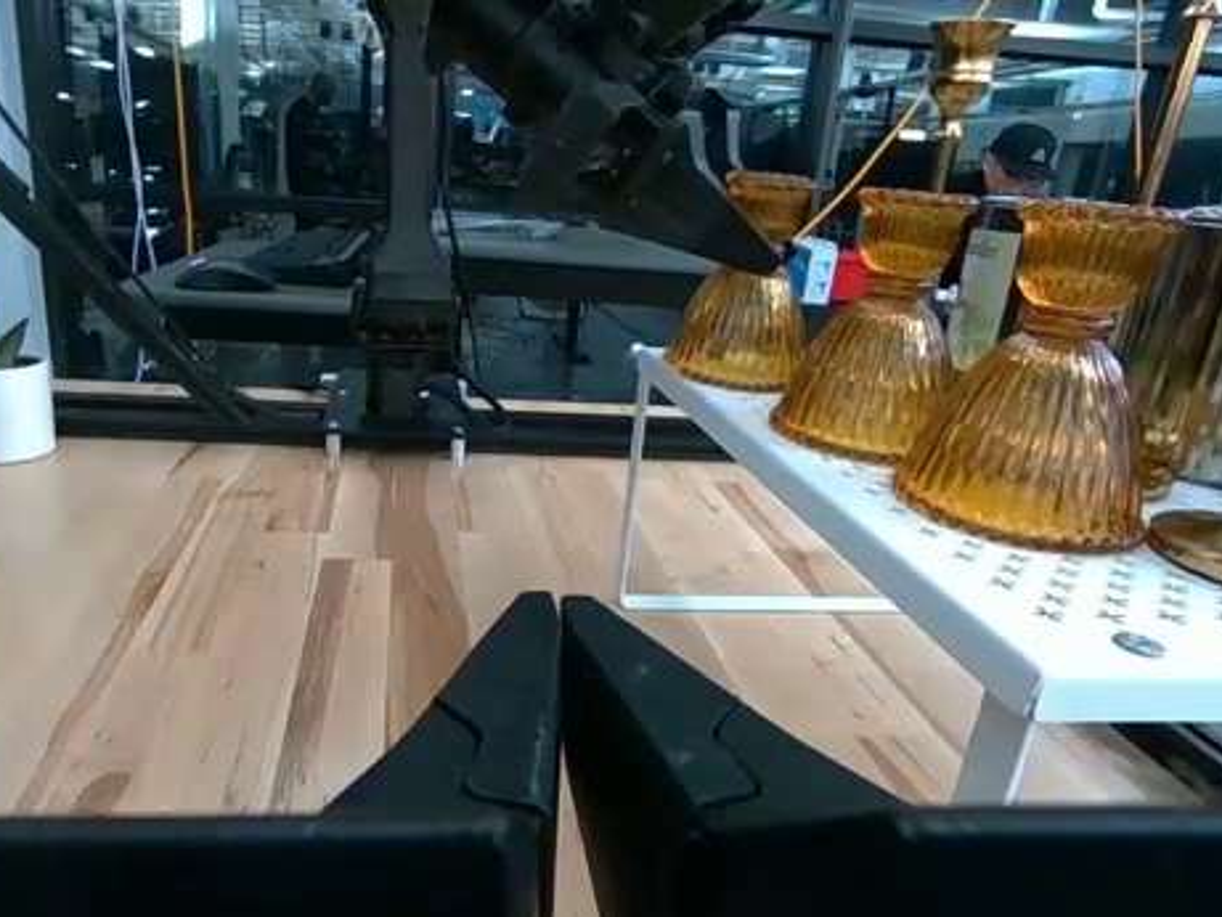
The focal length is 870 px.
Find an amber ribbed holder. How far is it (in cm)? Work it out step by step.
Location: (1016, 473)
Endpoints: (1014, 542), (1055, 203)
Apparent span = sqrt((1055 - 1014)**2 + (542 - 203)**2) = 341 px
Physical span ~ 9.2 cm
Distance from the camera = focal length * physical span / apparent span = 870 * 9.2 / 341 = 23.5 cm
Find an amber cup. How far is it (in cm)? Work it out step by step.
Location: (862, 396)
Endpoints: (840, 452), (940, 195)
Apparent span = sqrt((940 - 840)**2 + (452 - 195)**2) = 276 px
Physical span ~ 9.4 cm
Distance from the camera = focal length * physical span / apparent span = 870 * 9.4 / 276 = 29.6 cm
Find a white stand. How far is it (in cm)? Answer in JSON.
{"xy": [804, 605], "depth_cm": 52.4}
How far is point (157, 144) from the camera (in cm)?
328.7
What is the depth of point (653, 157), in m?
0.357
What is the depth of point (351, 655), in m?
0.439
